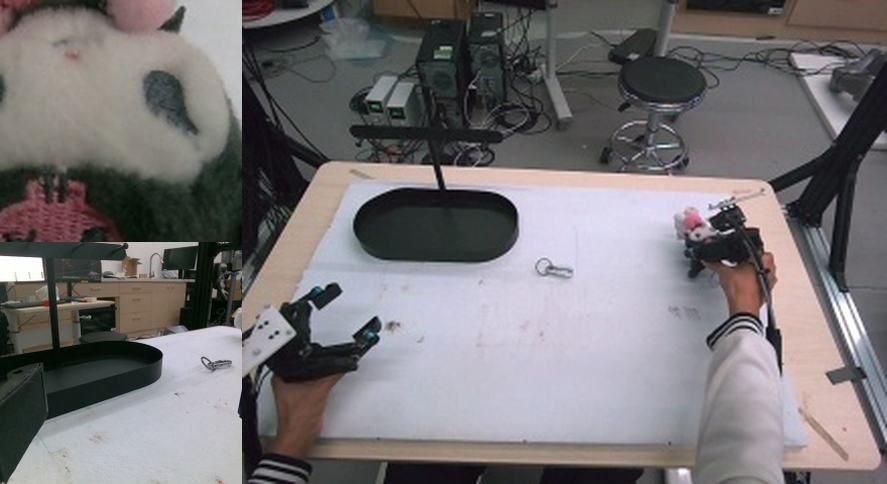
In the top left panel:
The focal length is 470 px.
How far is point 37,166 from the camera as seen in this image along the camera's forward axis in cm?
5.5

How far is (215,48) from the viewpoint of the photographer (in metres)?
0.17

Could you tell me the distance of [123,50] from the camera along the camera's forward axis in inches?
2.53

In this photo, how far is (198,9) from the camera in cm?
17.0

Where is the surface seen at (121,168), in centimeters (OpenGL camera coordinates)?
(0.0, -0.6, -5.6)

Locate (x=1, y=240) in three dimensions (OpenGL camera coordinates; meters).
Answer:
(-0.015, -0.015, -0.055)

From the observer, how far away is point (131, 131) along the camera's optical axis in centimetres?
5.7

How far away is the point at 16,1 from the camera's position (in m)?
0.07

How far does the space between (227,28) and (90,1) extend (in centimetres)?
10.7

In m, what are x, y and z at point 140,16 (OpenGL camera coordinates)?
(0.002, 0.015, -0.068)

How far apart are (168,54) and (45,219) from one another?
0.03 metres

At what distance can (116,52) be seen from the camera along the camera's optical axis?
0.06 m

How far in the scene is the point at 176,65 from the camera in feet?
0.21

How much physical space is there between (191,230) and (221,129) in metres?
0.01

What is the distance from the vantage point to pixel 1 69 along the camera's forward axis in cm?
6.1
